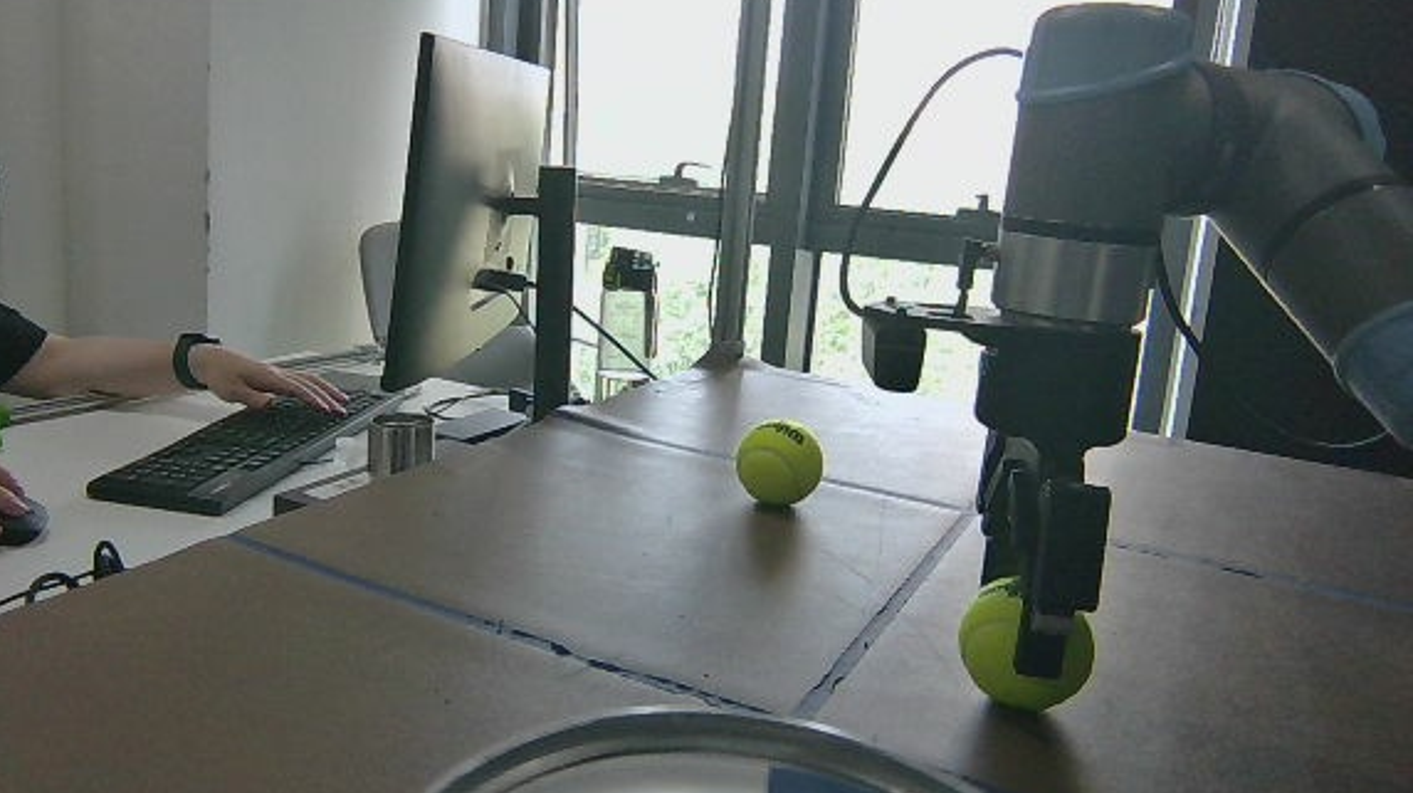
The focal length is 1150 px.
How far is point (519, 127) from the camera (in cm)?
128.3
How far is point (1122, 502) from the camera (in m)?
0.967
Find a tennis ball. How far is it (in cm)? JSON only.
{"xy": [779, 450], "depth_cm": 86.7}
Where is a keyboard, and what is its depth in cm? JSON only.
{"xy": [245, 450], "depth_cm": 120.4}
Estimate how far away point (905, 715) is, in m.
0.583
